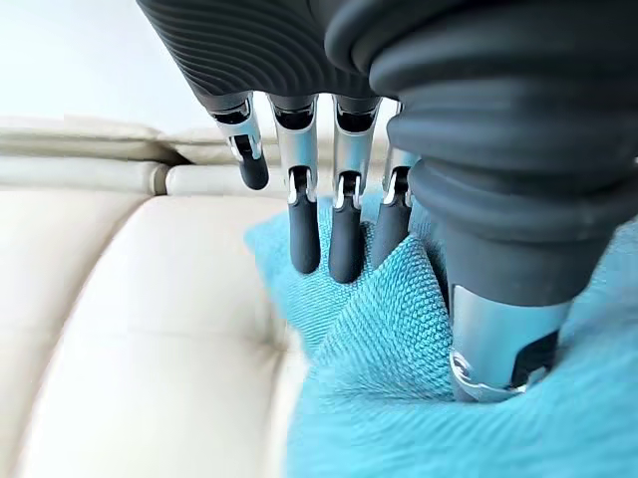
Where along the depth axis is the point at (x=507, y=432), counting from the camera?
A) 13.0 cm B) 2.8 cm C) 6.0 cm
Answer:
C)
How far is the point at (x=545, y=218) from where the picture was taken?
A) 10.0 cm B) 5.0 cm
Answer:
B)
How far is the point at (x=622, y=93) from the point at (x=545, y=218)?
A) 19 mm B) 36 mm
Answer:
A)
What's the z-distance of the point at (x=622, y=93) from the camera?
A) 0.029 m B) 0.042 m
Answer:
B)
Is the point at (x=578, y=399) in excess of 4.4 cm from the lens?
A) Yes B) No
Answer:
A)
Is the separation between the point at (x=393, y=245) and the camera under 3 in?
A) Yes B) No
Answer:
B)
